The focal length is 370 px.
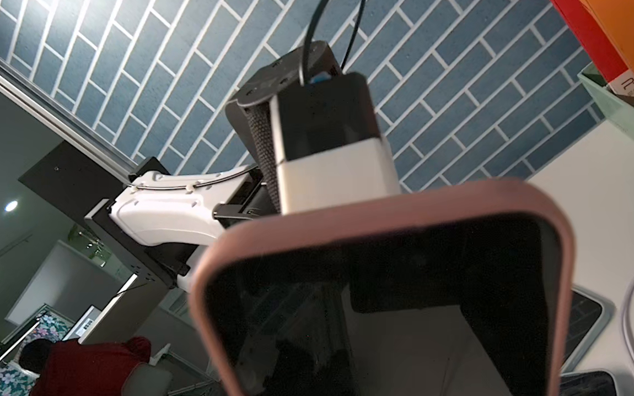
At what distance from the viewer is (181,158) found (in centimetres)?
76.9

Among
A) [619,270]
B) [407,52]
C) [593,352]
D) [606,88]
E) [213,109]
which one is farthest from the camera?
[213,109]

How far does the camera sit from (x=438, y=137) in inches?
25.17

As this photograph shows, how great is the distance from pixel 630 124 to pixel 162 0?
68.4 cm

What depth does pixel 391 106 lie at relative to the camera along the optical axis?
24.97 inches

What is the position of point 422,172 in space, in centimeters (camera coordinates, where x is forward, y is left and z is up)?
(67.5, -19.9, 4.4)

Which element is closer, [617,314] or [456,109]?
[617,314]

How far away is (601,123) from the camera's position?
567mm

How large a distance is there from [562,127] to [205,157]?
0.65m

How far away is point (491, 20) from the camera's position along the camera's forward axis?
543mm

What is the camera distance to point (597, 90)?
0.44m

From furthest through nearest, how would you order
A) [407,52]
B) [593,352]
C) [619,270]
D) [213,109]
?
1. [213,109]
2. [407,52]
3. [619,270]
4. [593,352]

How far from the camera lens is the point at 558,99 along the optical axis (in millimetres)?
567

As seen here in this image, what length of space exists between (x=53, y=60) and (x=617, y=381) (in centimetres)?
92.5

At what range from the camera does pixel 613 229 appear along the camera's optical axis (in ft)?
1.28

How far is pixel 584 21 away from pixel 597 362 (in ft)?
1.10

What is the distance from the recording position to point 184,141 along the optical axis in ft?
2.46

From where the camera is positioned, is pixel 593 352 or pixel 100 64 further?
pixel 100 64

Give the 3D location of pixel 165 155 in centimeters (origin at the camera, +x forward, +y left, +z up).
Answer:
(77.4, 28.9, 7.4)

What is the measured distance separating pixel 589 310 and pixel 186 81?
67.8 centimetres

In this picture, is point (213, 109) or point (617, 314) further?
point (213, 109)

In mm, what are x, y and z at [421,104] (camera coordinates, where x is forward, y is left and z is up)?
(622, -181, 146)

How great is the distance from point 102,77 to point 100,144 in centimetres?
12.8
